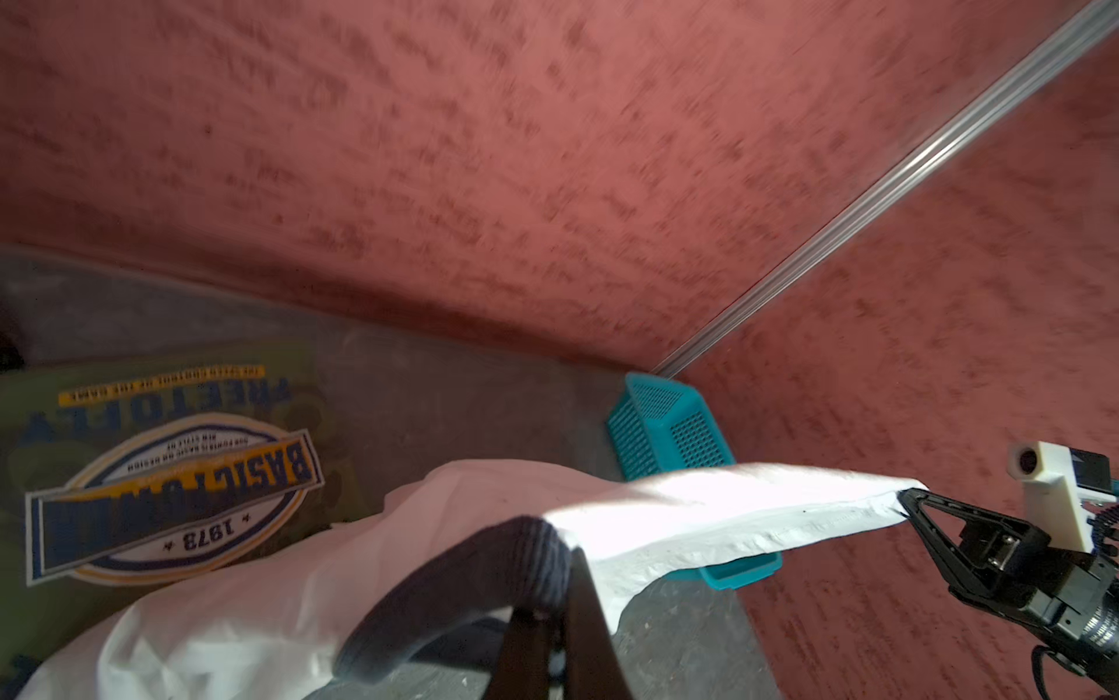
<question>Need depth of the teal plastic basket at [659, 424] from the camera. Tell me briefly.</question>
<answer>Depth: 88.8 cm.</answer>
